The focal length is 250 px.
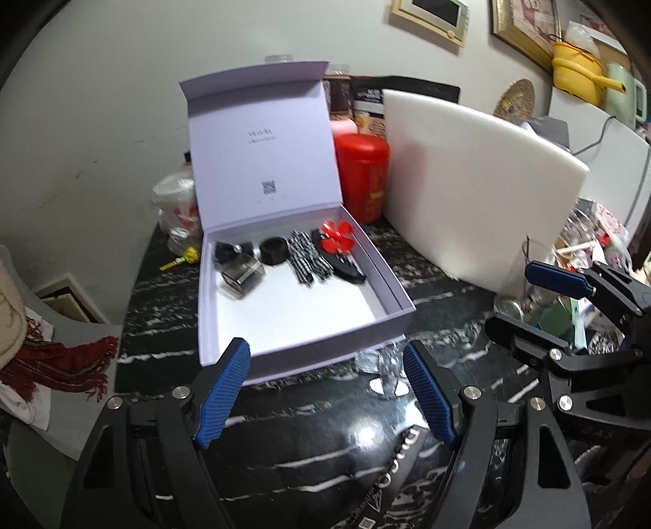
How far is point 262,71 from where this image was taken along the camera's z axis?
0.267 meters

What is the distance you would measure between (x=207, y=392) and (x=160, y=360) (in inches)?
10.13

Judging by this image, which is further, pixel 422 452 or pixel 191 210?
pixel 191 210

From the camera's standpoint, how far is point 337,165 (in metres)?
0.378

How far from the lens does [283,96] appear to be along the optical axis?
1.044 feet

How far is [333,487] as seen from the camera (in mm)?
170

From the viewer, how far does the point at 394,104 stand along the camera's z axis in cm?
30.9

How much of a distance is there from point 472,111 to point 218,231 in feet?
1.274

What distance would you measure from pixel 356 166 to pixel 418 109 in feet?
0.444

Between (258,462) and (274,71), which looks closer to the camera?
(258,462)

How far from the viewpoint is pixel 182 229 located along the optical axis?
0.353 m

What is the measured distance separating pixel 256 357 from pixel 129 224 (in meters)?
0.567

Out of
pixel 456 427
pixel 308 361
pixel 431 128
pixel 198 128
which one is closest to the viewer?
pixel 456 427

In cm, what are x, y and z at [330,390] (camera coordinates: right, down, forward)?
(0.7, 12.2, 24.4)

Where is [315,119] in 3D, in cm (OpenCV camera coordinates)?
(-1.4, -24.8, 34.2)

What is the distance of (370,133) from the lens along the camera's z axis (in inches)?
16.69

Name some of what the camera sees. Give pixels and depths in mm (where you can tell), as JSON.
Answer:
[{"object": "dark square clip", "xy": [242, 279], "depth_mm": 313}, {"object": "black ring", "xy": [274, 251]}, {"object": "black bow", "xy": [225, 250], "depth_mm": 339}, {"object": "red flower", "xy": [337, 241], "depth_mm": 363}, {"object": "bagged cup", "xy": [177, 204], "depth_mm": 323}, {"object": "open lilac box", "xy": [391, 301], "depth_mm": 295}]

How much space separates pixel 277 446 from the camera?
0.654 ft
